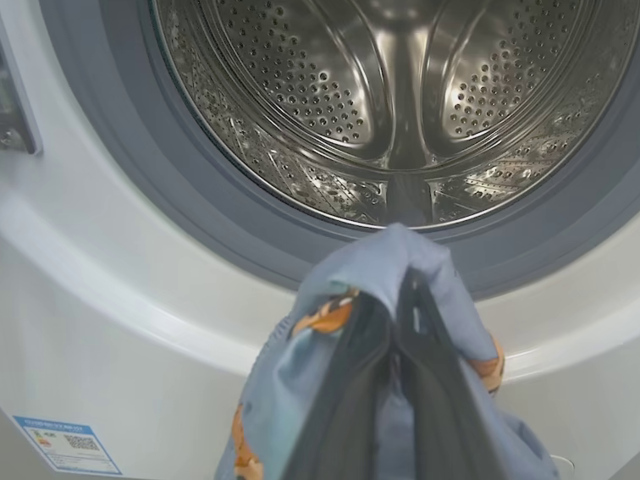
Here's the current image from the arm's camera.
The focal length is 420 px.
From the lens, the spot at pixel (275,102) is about 59.5 centimetres away.
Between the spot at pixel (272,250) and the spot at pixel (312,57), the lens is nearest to the spot at pixel (272,250).
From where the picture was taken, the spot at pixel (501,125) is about 54.2 centimetres away.
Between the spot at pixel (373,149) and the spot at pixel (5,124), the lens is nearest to the spot at pixel (5,124).
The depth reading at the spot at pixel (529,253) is 25.7 centimetres.
